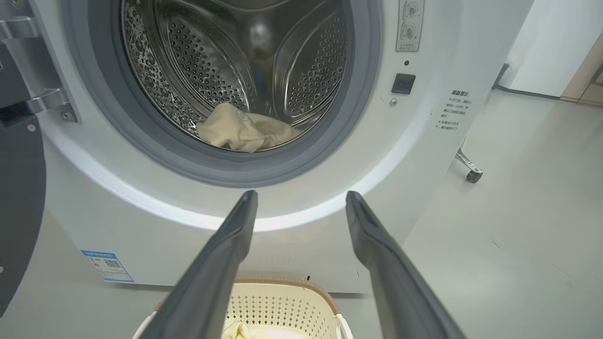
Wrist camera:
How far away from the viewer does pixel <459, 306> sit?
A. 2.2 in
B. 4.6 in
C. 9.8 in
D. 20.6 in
D
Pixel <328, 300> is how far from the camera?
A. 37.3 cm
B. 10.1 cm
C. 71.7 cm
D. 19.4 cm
A
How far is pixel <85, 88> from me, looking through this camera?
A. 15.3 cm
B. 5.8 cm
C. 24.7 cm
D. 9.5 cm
C
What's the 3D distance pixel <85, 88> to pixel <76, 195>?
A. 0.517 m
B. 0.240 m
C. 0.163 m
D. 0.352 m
C
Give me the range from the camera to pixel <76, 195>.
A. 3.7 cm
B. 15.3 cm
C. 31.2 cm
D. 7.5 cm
C
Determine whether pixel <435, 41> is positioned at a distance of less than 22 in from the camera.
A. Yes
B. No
A
